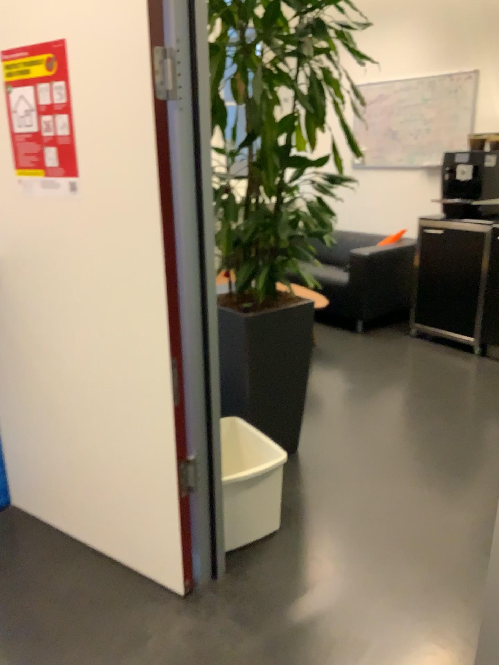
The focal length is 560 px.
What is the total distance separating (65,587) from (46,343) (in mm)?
808

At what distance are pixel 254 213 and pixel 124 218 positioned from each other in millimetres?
878

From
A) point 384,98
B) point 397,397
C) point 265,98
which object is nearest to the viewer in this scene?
point 265,98

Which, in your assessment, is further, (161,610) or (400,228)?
(400,228)

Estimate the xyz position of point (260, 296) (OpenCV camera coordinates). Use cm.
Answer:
(5, -12, 237)

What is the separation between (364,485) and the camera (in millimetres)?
2400

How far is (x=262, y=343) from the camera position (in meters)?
2.34

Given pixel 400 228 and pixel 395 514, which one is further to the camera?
pixel 400 228

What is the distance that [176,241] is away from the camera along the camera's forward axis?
1.52 meters

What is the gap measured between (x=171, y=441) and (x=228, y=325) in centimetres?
70

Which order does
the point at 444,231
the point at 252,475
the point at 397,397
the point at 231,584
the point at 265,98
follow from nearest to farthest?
the point at 231,584
the point at 252,475
the point at 265,98
the point at 397,397
the point at 444,231

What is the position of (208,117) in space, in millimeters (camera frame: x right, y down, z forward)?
(-149, -767, 2062)

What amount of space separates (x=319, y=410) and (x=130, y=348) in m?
1.72

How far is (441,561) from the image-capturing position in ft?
6.38

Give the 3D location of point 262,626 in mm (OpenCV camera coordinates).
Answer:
(42, 908, 1692)

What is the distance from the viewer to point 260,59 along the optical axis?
7.04 feet

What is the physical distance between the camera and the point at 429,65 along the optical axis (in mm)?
4344

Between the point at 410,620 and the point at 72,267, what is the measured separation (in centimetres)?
148

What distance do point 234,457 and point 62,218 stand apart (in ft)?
3.36

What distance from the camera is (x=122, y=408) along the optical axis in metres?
1.71

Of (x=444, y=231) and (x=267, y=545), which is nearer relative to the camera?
(x=267, y=545)

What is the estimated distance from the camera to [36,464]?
2.08 metres

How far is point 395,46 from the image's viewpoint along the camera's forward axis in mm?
4480
